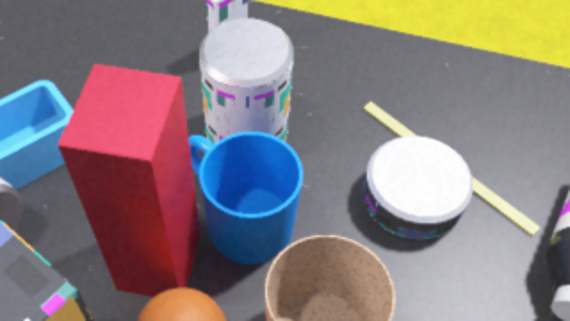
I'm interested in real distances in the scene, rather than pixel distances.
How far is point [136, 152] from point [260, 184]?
Around 8.5 inches
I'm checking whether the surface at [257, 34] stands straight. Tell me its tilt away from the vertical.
Around 90°
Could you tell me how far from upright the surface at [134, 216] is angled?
Around 0°
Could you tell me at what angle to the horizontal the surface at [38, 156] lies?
Around 90°
